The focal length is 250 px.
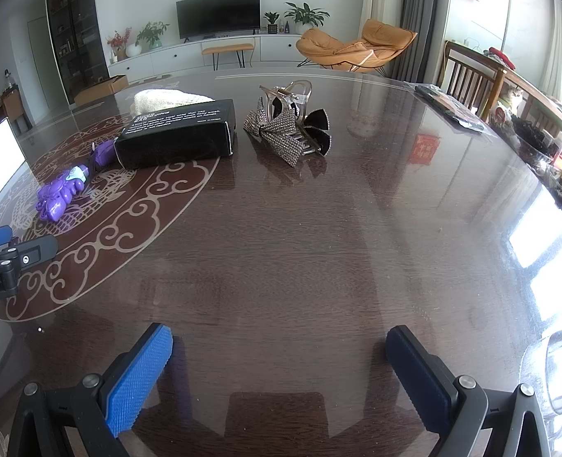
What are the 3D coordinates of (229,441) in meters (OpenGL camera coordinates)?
(-0.022, -0.089, -0.077)

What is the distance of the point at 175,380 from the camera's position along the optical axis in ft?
0.309

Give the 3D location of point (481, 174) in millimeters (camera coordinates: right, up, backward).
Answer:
(234, 70, -223)

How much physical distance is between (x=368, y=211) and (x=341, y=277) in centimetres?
5.9

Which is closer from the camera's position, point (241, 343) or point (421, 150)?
point (241, 343)

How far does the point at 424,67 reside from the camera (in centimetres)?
173.3

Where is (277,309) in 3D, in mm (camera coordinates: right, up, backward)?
(-2, -40, -121)

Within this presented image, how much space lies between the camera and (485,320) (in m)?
0.112

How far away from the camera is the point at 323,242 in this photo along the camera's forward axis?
150 millimetres

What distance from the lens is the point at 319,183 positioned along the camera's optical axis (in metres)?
0.188

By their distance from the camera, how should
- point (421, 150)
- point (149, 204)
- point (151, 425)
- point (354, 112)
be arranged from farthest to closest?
point (354, 112) → point (421, 150) → point (149, 204) → point (151, 425)

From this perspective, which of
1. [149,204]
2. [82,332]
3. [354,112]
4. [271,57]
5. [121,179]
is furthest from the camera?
[271,57]

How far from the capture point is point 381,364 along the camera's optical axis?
0.101 meters

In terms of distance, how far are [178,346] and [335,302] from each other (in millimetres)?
82

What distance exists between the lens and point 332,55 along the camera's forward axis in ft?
4.672

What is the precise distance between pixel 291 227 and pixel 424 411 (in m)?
0.124

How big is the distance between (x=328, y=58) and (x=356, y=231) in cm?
178.3

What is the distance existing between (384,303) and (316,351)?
0.149 feet

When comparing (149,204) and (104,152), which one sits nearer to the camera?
(149,204)

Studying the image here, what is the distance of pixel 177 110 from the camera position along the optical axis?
0.670ft

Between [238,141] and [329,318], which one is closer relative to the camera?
[329,318]

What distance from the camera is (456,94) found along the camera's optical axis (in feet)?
4.925
